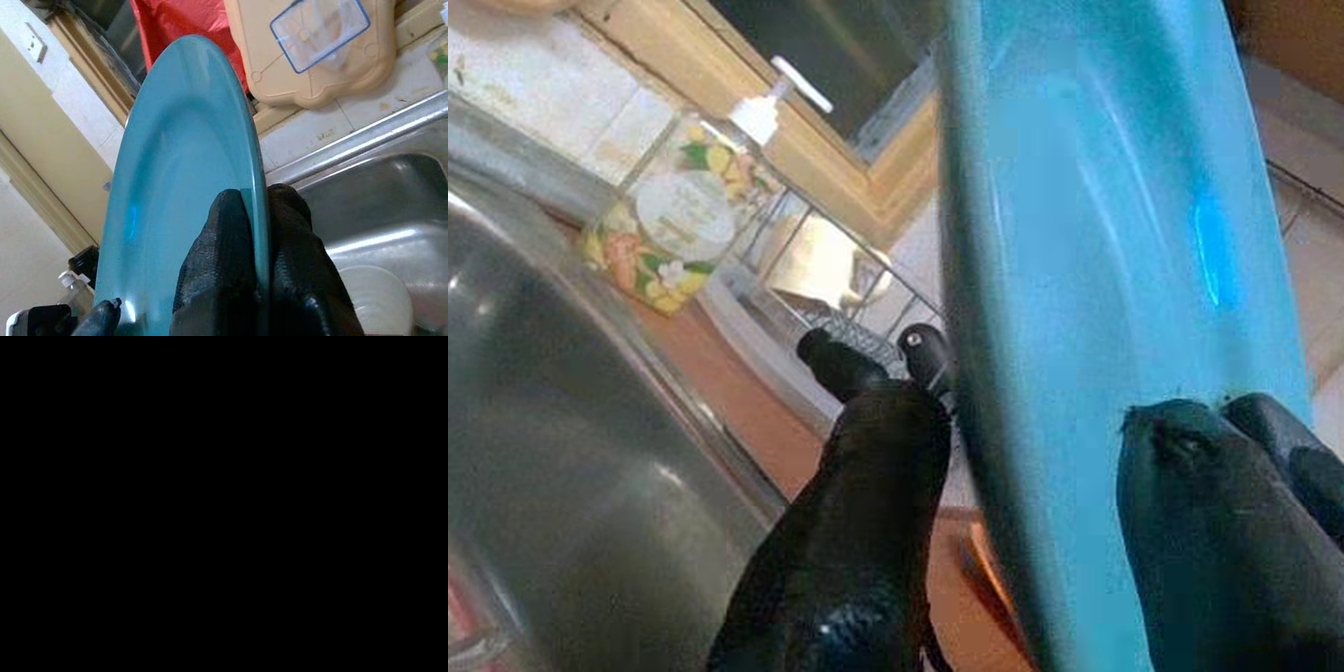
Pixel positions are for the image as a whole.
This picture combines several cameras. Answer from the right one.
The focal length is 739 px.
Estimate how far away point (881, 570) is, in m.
0.07
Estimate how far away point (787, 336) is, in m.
0.57
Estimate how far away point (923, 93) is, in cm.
85.1
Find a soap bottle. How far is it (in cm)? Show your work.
Location: (669, 216)
Edges: (660, 141), (752, 219)
Size in pixels = sqrt((752 - 660)^2 + (219 - 141)^2) = 121 px
Actual size ≈ 7.4 cm
Distance from the camera = focal length * actual size / size in pixels = 739 * 7.4 / 121 = 45.2 cm
